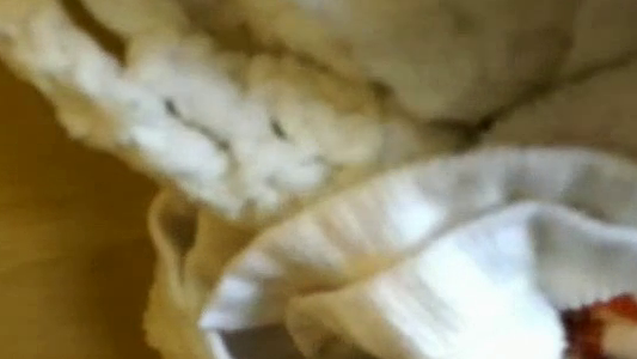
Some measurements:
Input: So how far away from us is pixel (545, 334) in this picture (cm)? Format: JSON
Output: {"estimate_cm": 12.7}
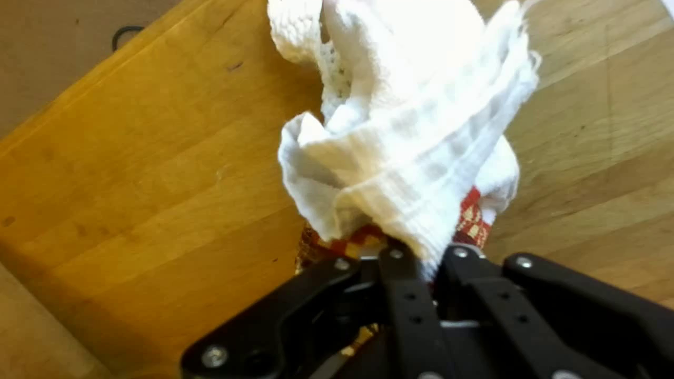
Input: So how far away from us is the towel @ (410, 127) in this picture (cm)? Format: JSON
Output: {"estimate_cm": 12.9}
